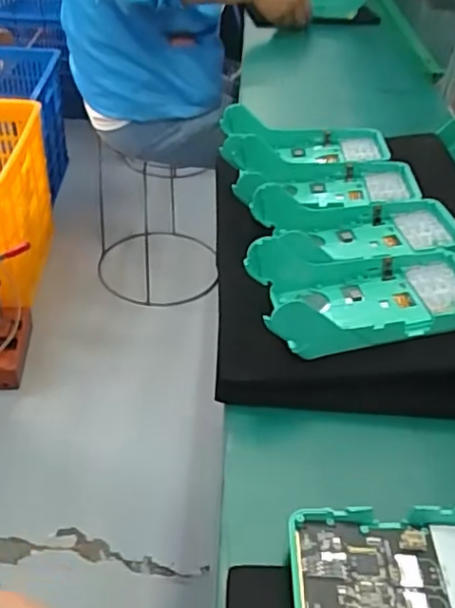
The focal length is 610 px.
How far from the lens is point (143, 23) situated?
120.0 cm

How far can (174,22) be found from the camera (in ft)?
3.979

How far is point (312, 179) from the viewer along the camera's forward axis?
24.29 inches

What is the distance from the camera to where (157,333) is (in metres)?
1.621

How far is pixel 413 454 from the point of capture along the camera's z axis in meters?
0.436

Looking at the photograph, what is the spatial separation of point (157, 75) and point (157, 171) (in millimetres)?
973

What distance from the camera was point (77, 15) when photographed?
4.063 feet

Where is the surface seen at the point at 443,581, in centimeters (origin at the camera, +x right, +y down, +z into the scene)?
(11.5, 14.8, 33.3)

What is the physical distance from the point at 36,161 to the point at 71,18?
18.40 inches

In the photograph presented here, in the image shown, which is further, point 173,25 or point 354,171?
point 173,25

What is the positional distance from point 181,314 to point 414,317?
1.223 meters

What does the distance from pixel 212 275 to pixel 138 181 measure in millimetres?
575

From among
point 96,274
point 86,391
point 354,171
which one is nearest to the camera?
point 354,171

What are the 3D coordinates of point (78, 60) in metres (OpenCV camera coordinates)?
(-0.322, -0.526, 1.298)

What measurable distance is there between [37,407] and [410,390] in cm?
118.9

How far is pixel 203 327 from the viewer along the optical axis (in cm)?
164.2

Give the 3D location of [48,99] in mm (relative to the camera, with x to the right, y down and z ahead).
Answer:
(-579, -664, 1951)

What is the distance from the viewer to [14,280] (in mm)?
1554

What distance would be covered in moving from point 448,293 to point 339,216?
0.412ft

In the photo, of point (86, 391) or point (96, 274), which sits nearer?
point (86, 391)

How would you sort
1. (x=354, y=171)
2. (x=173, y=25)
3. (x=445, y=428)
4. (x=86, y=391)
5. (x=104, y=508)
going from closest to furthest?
(x=445, y=428)
(x=354, y=171)
(x=173, y=25)
(x=104, y=508)
(x=86, y=391)

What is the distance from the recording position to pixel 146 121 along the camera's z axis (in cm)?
131.8

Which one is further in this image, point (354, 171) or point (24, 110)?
point (24, 110)
